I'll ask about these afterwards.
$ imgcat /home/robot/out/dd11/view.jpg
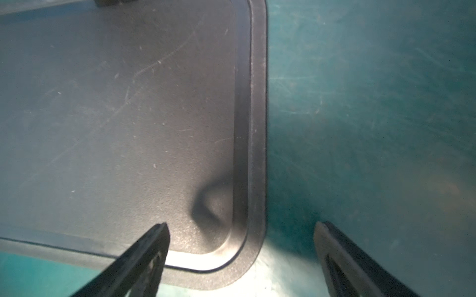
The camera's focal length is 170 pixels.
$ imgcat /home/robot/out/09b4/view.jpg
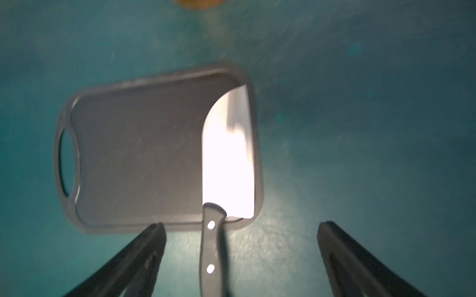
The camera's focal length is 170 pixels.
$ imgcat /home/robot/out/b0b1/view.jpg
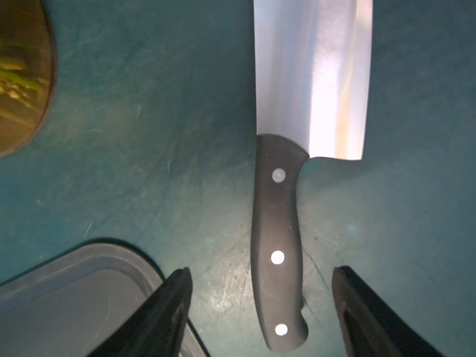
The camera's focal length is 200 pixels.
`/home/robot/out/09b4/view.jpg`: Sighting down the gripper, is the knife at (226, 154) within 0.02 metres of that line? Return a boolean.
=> False
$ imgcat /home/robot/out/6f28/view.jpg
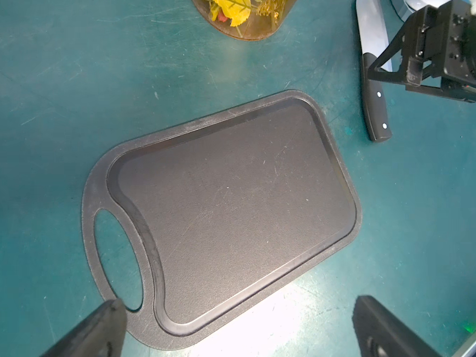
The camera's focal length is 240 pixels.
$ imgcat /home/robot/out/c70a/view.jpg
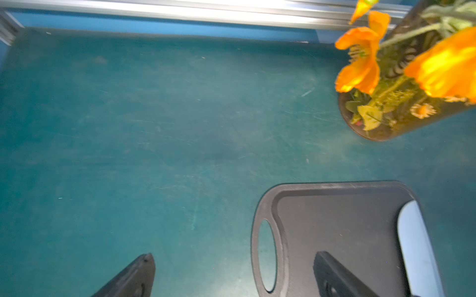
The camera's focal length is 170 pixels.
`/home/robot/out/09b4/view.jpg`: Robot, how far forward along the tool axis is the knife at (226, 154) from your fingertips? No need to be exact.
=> 0.13 metres from the fingertips.
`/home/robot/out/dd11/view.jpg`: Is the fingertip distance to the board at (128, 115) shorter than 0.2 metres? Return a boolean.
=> True
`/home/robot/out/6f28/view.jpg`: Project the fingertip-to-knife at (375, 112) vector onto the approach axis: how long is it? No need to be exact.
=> Looks like 0.27 metres.
